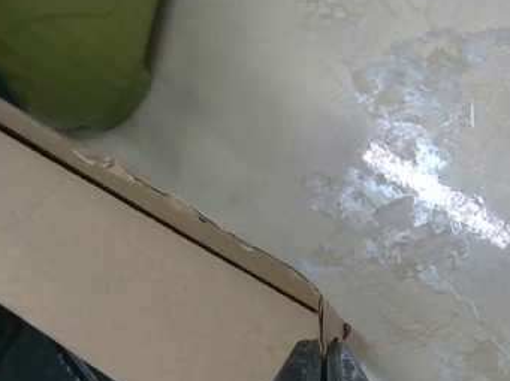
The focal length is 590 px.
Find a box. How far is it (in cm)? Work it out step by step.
Position in the image: (177, 308)
Opposite edges: (3, 305), (98, 161)
Size in pixels = sqrt((98 - 3)^2 + (305 - 161)^2) = 173 px
Actual size: about 5.5 cm
Distance = focal length * actual size / size in pixels = 590 * 5.5 / 173 = 18.8 cm
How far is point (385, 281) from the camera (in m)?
0.36
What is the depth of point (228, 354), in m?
0.17
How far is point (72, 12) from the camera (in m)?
0.40
